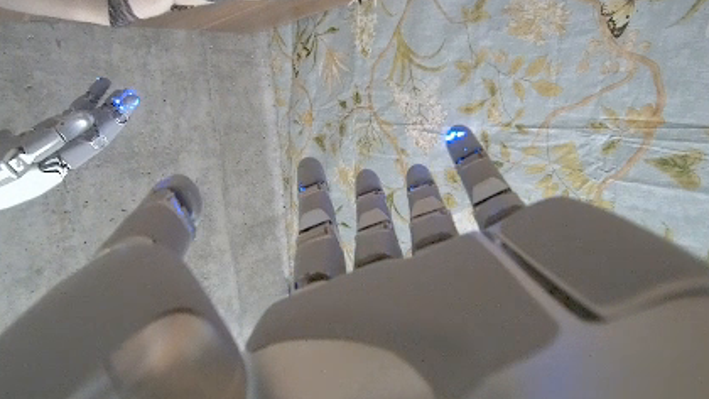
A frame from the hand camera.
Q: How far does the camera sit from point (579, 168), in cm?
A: Roughly 57.7 cm from the viewpoint.
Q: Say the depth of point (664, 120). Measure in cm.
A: I'd say 50.1 cm.
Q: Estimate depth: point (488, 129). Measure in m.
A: Approximately 0.654 m.
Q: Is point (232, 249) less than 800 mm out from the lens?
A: no
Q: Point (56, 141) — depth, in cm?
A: About 32.5 cm.
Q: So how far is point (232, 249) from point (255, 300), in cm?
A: About 17.7 cm, straight-line.
